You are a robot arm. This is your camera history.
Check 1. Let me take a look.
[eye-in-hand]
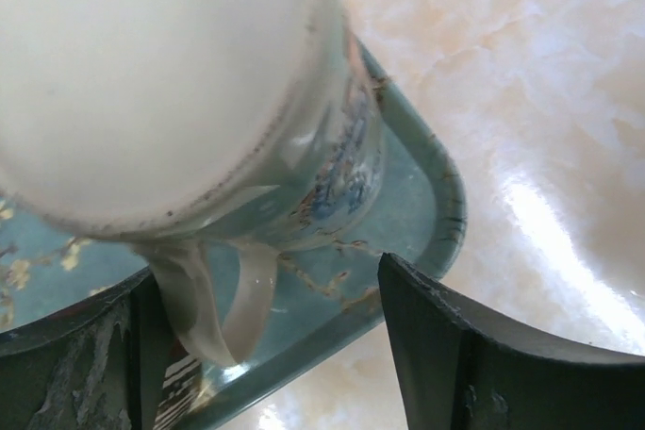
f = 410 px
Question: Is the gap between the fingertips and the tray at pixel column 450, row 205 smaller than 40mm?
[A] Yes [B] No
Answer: B

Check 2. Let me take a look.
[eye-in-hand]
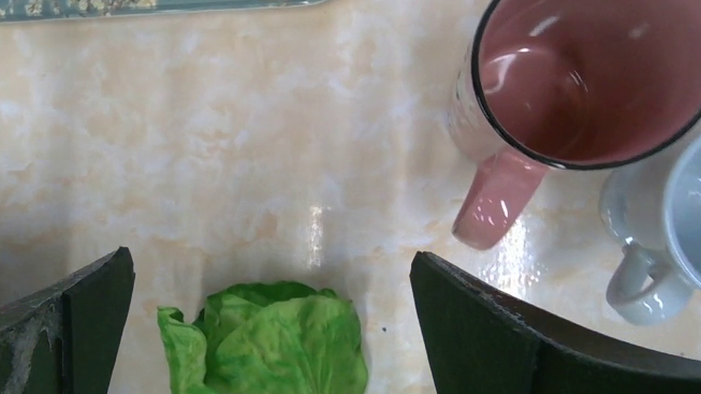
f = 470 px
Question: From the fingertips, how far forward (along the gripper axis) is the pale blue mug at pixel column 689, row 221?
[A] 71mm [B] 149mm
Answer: A

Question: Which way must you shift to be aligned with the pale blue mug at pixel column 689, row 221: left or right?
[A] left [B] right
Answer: B

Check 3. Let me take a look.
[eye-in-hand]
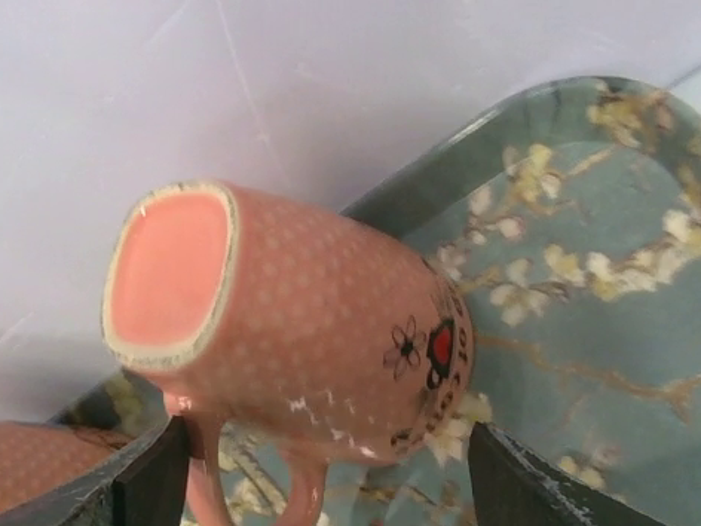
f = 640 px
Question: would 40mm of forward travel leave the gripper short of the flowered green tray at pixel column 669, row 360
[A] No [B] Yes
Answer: A

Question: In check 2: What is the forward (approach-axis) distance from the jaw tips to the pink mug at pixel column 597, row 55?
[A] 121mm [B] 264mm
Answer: A

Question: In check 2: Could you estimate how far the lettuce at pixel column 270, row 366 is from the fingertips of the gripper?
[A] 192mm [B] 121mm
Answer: B

